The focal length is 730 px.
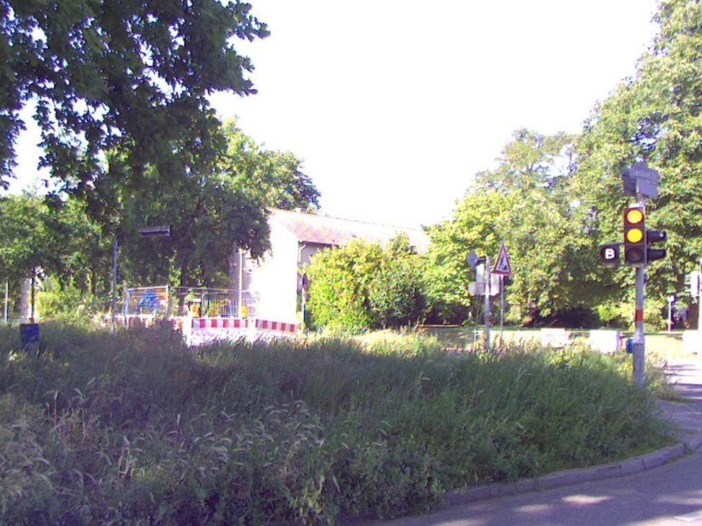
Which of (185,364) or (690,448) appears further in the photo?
(690,448)

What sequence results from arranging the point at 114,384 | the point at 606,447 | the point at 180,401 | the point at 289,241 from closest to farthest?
the point at 114,384 < the point at 180,401 < the point at 606,447 < the point at 289,241

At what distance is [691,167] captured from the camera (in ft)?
105

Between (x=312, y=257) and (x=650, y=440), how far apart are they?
41.0 metres

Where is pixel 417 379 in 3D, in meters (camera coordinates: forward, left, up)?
(8.92, -0.76, -1.34)

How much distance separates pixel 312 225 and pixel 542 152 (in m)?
18.2

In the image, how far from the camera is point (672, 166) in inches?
1243

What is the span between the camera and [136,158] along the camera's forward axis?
6.89 metres

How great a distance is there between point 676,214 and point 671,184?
1409 millimetres

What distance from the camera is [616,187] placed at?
11.8 m

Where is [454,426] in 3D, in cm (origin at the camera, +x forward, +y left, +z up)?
(668, -89, -140)

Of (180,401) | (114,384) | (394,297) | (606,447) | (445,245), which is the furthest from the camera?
(394,297)

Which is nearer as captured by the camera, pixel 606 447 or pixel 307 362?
pixel 606 447

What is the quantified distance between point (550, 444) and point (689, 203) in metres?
26.8

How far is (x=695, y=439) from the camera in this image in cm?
998

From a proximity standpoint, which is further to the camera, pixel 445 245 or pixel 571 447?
pixel 445 245

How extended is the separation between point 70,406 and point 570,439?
4996 millimetres

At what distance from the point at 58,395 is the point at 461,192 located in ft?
127

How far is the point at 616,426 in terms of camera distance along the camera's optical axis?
359 inches

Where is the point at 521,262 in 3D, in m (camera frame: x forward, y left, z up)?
(35.86, -7.66, -0.04)

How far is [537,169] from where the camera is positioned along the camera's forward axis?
187 ft

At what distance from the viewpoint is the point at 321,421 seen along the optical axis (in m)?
6.45

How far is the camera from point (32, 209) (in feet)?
121
